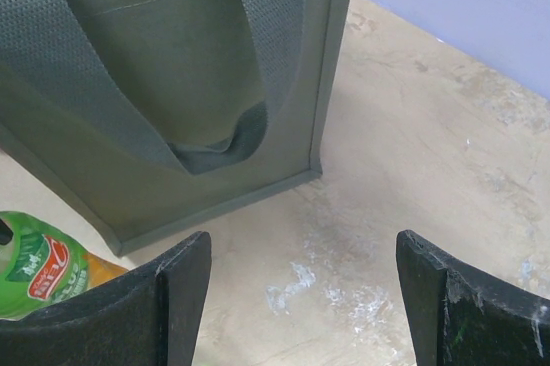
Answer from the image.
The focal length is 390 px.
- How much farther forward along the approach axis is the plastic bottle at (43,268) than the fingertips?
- 3.3 centimeters
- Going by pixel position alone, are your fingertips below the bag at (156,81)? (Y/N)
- Y
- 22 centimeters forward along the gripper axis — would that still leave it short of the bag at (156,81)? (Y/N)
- N
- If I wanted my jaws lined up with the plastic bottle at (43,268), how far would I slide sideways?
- left 16.0 centimeters
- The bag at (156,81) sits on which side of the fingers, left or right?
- left
